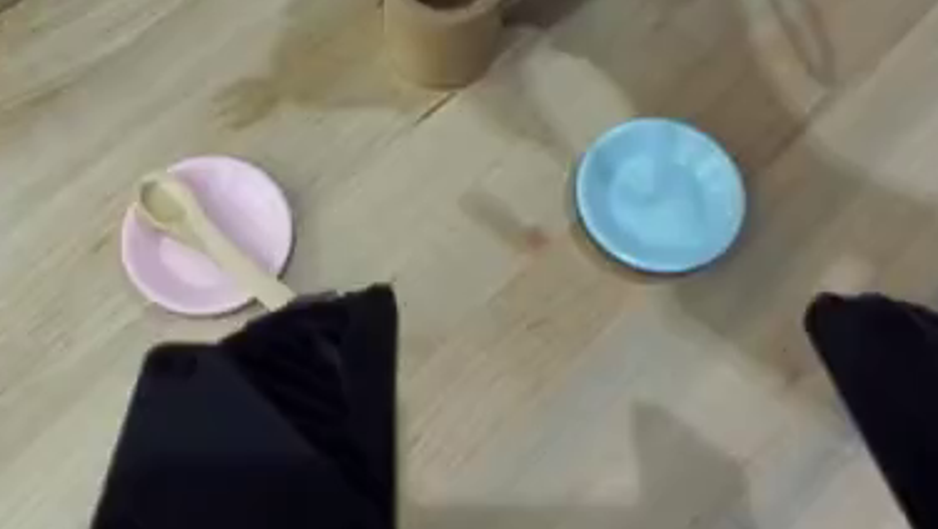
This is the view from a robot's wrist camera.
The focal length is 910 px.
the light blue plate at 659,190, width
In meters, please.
I'd estimate 0.079 meters.
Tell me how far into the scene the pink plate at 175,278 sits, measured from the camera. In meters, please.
It's about 0.419 meters away.
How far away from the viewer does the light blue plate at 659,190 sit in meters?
It's roughly 0.437 meters from the lens.
